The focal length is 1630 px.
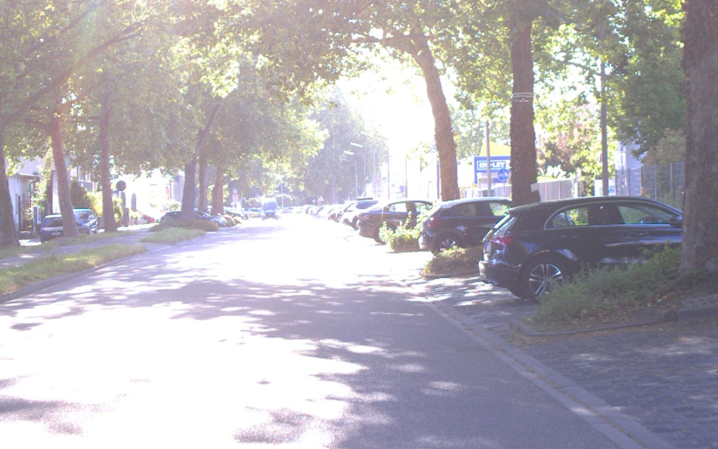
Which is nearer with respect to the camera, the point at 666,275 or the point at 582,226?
the point at 666,275

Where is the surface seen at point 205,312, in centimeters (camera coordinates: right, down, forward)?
(-201, 115, 2136)

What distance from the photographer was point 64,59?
219 ft

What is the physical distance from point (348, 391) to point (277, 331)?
6031 millimetres

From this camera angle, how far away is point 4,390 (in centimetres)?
1300

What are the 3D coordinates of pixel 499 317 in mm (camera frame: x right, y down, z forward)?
(1711, 1123, 19831)

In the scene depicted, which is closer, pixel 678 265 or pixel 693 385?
pixel 693 385

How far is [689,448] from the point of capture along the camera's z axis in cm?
984

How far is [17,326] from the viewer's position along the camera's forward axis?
20.5 m

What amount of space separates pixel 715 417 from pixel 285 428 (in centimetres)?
286

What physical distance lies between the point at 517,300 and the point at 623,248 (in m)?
1.74

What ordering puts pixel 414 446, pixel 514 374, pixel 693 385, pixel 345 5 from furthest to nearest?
pixel 345 5
pixel 514 374
pixel 693 385
pixel 414 446

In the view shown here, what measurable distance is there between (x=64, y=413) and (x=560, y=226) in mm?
12404

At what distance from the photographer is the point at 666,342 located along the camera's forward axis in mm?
15592

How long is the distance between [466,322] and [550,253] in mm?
3325

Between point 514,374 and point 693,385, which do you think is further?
point 514,374

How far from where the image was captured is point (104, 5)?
57079mm

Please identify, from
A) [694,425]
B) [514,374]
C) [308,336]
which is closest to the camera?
[694,425]

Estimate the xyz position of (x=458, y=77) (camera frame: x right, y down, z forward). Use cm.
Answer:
(293, -428, 4788)

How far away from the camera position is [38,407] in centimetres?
1164

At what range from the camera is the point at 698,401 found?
11.6 meters

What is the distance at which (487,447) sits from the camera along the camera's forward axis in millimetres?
9785

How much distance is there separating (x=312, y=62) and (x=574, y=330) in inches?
722
